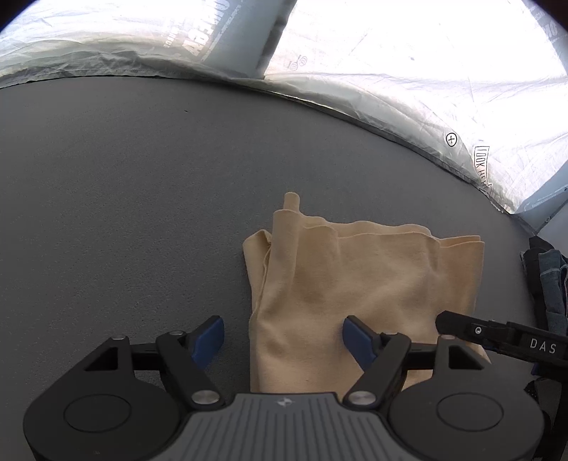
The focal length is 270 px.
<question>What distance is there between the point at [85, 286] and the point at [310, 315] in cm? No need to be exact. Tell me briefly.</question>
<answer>Around 17 cm.</answer>
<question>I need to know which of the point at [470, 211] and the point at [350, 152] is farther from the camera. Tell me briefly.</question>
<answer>Probably the point at [470, 211].</answer>
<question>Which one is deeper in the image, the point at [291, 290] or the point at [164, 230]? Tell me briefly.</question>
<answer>The point at [164, 230], it's more distant.</answer>
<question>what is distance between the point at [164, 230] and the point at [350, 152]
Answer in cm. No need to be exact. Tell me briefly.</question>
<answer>It comes to 26 cm.</answer>
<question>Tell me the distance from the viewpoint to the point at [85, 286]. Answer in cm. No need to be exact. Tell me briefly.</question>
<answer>16 cm.</answer>
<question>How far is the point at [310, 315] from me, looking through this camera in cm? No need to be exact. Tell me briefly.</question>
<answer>About 17 cm from the camera.</answer>
